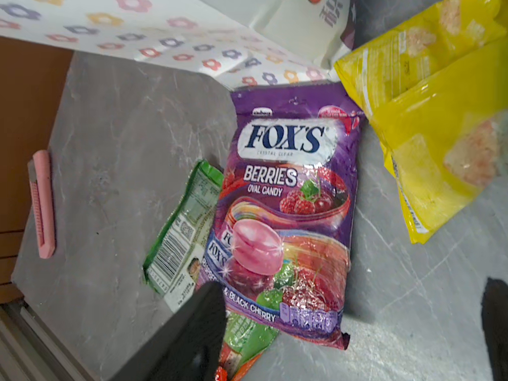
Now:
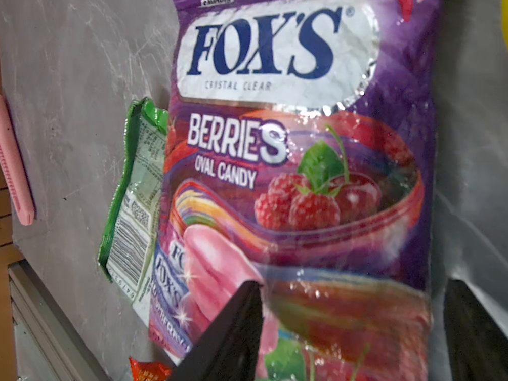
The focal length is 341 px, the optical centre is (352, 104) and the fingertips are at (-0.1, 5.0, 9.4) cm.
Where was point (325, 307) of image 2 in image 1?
[306, 247]
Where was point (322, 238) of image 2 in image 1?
[307, 218]
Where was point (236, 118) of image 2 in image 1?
[273, 167]
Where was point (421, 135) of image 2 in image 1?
[350, 180]
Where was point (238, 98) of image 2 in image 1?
[275, 159]
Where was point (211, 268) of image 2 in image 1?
[248, 240]
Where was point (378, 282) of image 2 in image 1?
[328, 238]
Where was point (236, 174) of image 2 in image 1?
[272, 190]
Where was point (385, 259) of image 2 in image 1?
[331, 229]
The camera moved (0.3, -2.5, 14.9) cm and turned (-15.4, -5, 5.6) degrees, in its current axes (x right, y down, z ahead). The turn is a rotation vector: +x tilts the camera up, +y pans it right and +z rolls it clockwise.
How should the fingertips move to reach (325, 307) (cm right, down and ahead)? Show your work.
Same point in image 1: (306, 247)
Lens distortion: small
Without the rotation = (306, 247) rotated by (15.4, 5, -5.6) degrees = (347, 150)
Parallax in y = 150 - 307 = -157 px
Pixels from centre = 150 - 104 = 46 px
Depth = (focal length * move down - pixels from centre * move ahead) / parallax = (341 * (-2.5) - 46 * 14.9) / (-157) = (-852.5 - 685.4) / (-157) = -1537.9 / (-157) = 9.8 cm
Right of the camera ≈ -0.8 cm
Down from the camera ≈ 5.5 cm
Offset = (right, down, depth) - fingertips = (-0.8, 5.5, 9.8) - (-0.1, 5.0, 9.4) = (-0.7, 0.5, 0.4) cm
Would closing now pinch that exact spot? yes
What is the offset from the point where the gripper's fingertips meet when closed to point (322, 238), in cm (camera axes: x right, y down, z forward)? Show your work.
Same point in image 1: (307, 218)
Lens distortion: small
Without the rotation = (307, 218) rotated by (15.4, 5, -5.6) degrees = (345, 124)
Parallax in y = 124 - 238 = -114 px
Pixels from centre = 124 - 104 = 20 px
Depth = (focal length * move down - pixels from centre * move ahead) / parallax = (341 * (-2.5) - 20 * 14.9) / (-114) = (-852.5 - 298) / (-114) = -1150.5 / (-114) = 10.1 cm
Right of the camera ≈ -0.9 cm
Down from the camera ≈ 3.7 cm
Offset = (right, down, depth) - fingertips = (-0.9, 3.7, 10.1) - (-0.1, 5.0, 9.4) = (-0.8, -1.3, 0.7) cm
Would closing now pinch that exact spot? maybe
